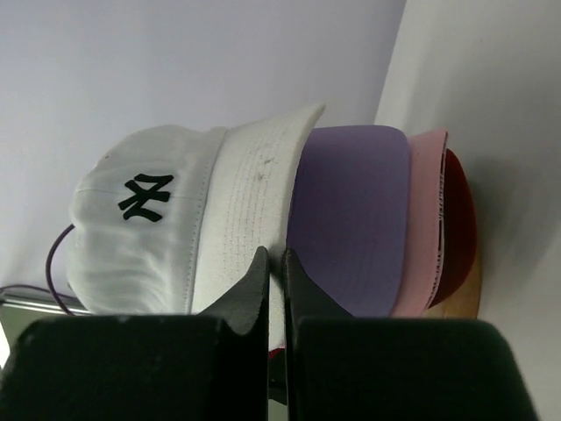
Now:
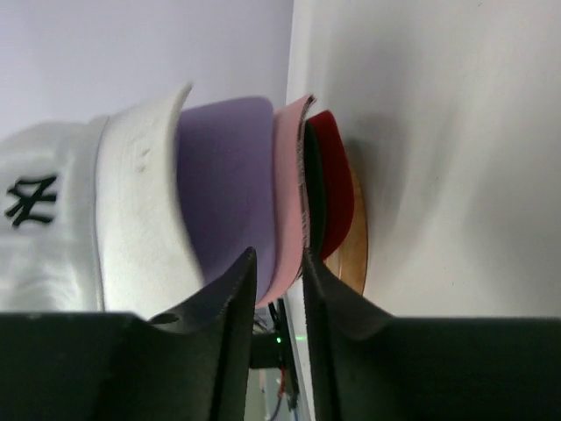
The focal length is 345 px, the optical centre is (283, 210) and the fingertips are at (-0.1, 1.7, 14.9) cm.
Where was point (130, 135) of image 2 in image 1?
[254, 144]
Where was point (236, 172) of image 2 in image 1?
[364, 196]
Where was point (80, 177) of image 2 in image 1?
[195, 181]
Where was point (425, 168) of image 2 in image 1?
out of view
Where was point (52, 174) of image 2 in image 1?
[169, 174]
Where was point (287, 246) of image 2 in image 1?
[415, 283]
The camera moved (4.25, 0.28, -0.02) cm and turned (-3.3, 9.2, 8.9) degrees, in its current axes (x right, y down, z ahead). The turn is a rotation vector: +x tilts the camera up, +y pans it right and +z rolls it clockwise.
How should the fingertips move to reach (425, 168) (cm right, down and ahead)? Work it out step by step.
Match in image 1: out of view, so can't triangulate
Estimated depth ≈ 20.0 cm
Right of the camera = (x - centre x) × depth / focal length = (425 - 283) × 20.0 / 345 = 8.2 cm
Down from the camera = (y - centre y) × depth / focal length = (168 - 210) × 20.0 / 345 = -2.4 cm
From the fingertips = (right, down, depth) - fingertips = (8.2, -2.4, 20.0) - (-0.1, 1.7, 14.9) = (8.3, -4.1, 5.1) cm
Is that point where the fingertips would close? no
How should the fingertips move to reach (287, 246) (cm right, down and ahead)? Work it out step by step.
Match in image 1: (415, 283)
Lens distortion: small
Corrected for the turn = (415, 283) rotated by (3.3, -9.2, -8.9) degrees = (362, 244)
Disparity in x = 362 - 287 = 75 px
Pixels from centre = 362 - 283 = 79 px
Depth = (focal length × move right - pixels from centre × move ahead) / disparity = (345 × 4.25 - 79 × (-0.02)) / 75 = (1466.25 - (-1.58)) / 75 = 1467.83 / 75 = 19.6 cm
Right of the camera = (x - centre x) × depth / focal length = (287 - 283) × 19.6 / 345 = 0.2 cm
Down from the camera = (y - centre y) × depth / focal length = (246 - 210) × 19.6 / 345 = 2.0 cm
From the fingertips = (right, down, depth) - fingertips = (0.2, 2.0, 19.6) - (-0.1, 1.7, 14.9) = (0.3, 0.3, 4.7) cm
Is that point where the fingertips would close? no
